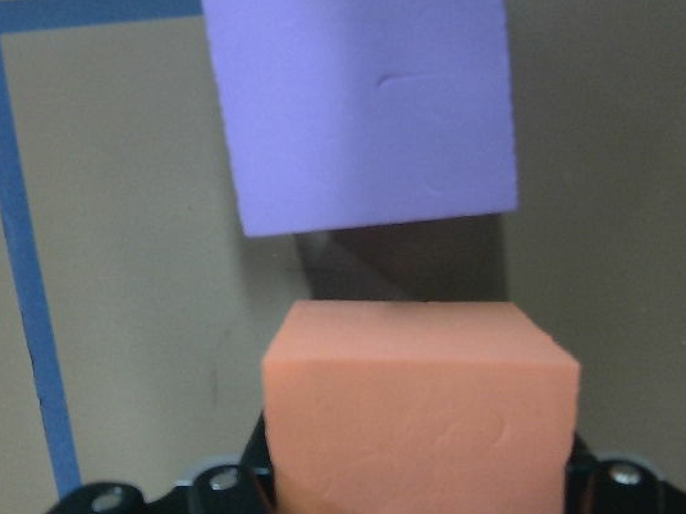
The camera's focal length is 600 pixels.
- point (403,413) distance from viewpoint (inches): 4.5
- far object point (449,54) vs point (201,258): point (201,258)
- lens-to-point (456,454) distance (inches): 4.5
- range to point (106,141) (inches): 7.7
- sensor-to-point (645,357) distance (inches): 7.6
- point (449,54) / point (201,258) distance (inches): 4.4
